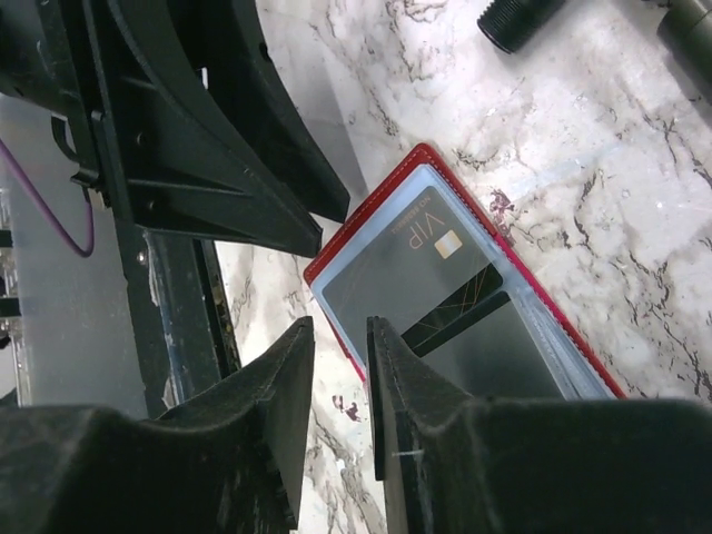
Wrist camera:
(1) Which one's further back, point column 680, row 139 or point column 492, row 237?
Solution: point column 492, row 237
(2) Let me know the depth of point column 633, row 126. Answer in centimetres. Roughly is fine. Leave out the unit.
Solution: 15
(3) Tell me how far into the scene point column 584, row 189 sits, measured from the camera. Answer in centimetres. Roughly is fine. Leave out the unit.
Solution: 16
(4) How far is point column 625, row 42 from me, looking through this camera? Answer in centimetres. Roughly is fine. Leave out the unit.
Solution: 15
